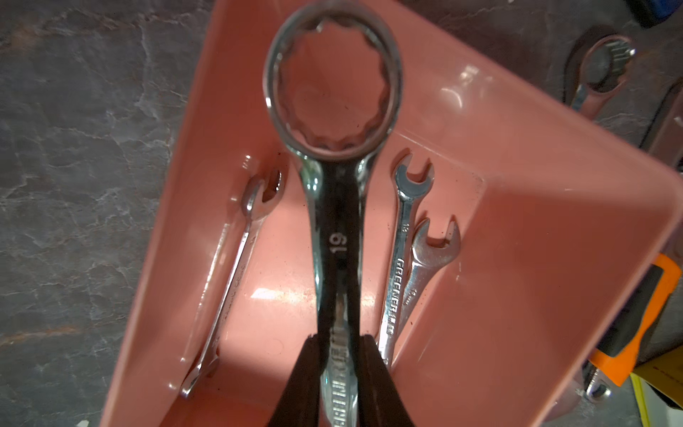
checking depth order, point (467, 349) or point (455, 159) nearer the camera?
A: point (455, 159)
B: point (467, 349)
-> B
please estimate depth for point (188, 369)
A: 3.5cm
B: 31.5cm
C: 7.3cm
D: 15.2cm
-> D
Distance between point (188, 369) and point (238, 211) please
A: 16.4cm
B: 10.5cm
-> B
